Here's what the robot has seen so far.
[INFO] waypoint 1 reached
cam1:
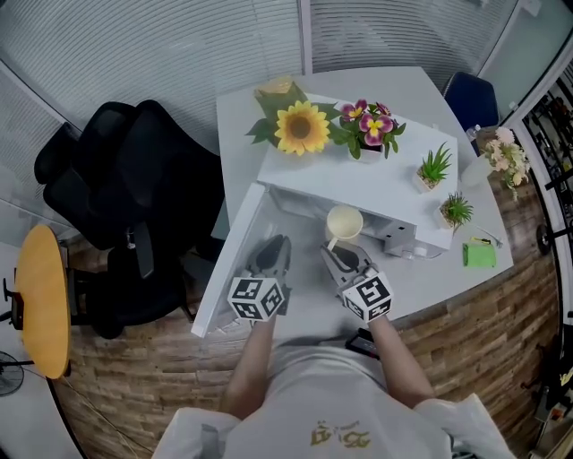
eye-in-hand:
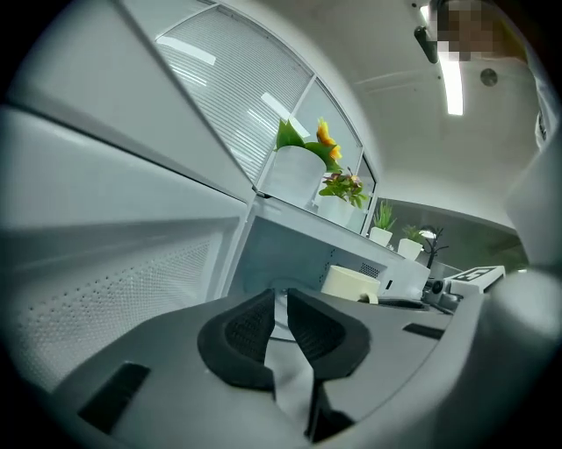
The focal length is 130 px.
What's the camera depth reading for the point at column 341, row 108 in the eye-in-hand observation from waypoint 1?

Around 1081 mm

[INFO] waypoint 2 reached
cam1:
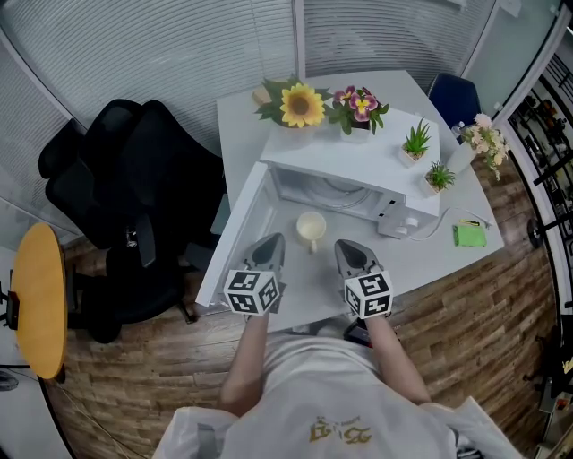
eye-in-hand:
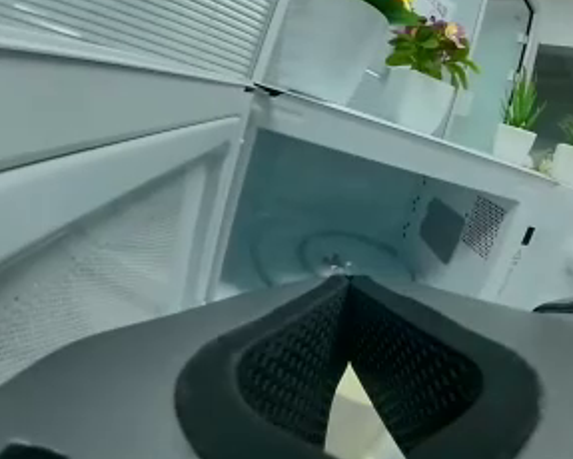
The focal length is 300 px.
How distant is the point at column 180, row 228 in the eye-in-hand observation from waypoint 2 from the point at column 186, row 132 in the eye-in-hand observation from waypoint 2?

Around 91 mm

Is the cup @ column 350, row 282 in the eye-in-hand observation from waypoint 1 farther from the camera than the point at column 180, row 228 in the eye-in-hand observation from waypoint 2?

No

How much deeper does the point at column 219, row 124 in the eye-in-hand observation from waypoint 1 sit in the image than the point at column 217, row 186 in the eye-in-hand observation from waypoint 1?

Around 536 mm

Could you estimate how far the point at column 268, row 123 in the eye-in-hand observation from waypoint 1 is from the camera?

Around 755 mm

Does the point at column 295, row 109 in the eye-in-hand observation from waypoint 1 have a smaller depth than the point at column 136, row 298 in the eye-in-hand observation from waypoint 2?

No

